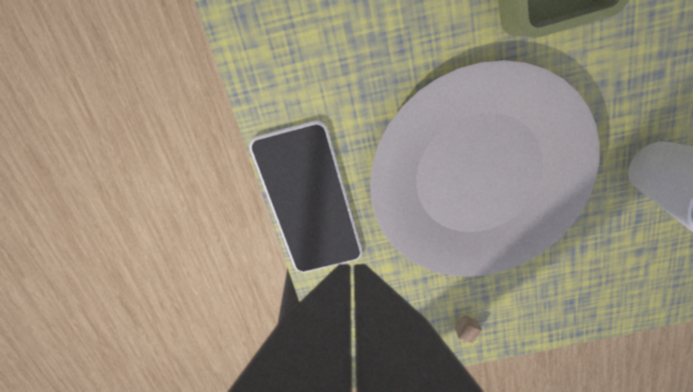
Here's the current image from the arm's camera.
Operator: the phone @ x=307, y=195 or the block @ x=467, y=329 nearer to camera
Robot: the phone
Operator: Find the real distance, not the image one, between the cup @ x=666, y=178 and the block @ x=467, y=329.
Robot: 24 cm
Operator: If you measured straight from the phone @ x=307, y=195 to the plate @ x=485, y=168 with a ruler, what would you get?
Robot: 18 cm
